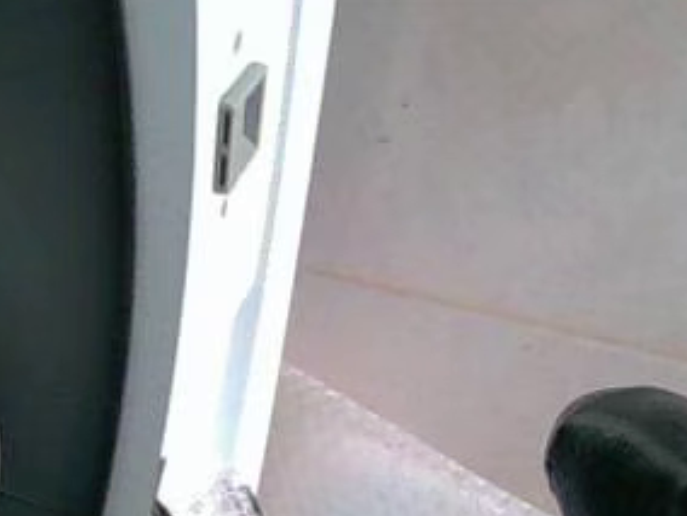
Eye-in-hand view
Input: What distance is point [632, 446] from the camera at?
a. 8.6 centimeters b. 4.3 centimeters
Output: a
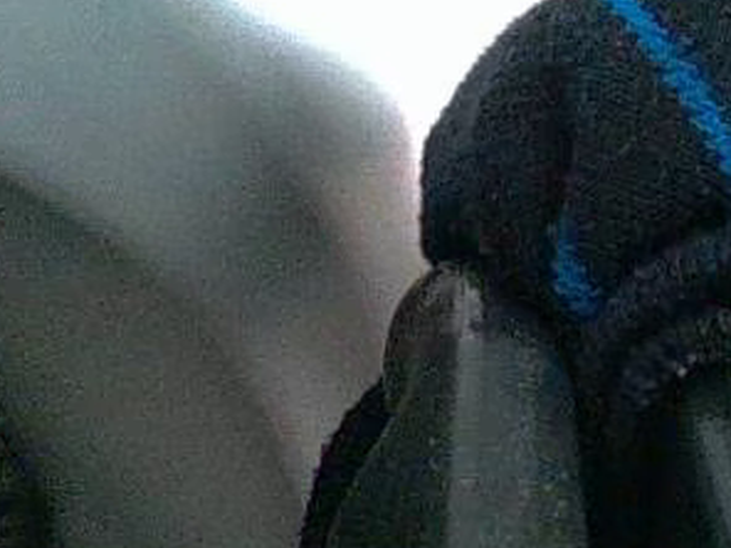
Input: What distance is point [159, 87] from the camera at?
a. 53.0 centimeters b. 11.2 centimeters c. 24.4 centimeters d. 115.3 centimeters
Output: b
